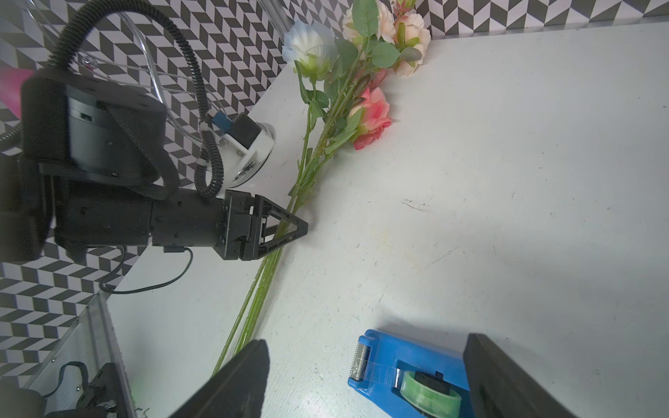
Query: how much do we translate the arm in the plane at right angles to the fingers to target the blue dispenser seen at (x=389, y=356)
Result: 4.0 centimetres to the right / 12.0 centimetres down
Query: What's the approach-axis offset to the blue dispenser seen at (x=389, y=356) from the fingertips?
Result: 7.7 centimetres
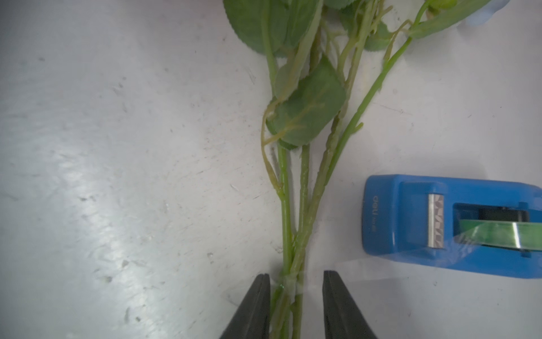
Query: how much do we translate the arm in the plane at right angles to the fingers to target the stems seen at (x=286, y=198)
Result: 0.1 centimetres to the right / 2.7 centimetres up
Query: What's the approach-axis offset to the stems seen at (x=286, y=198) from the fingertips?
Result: 3.0 centimetres
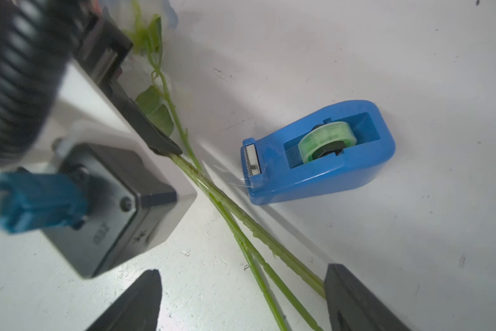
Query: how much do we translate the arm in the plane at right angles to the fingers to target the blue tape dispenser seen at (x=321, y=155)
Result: 7.6 centimetres to the right / 1.1 centimetres up
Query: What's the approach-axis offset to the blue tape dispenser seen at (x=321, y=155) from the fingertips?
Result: 9.0 centimetres
